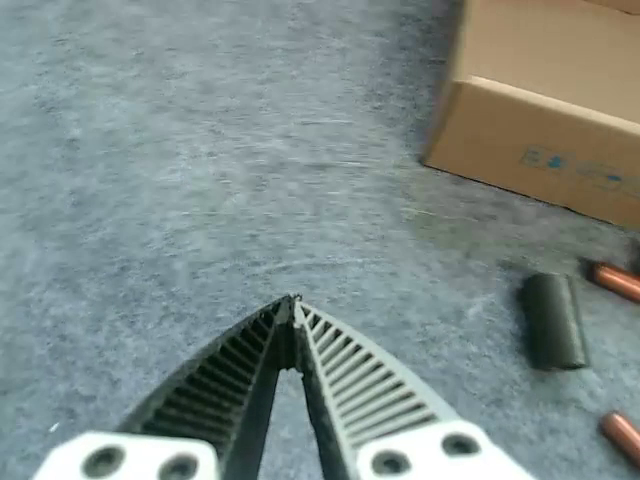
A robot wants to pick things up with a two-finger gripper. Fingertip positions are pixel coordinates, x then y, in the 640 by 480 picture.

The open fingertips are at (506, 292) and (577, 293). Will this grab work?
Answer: Yes

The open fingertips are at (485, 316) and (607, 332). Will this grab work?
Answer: Yes

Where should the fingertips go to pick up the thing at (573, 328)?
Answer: [[498, 321], [596, 328]]

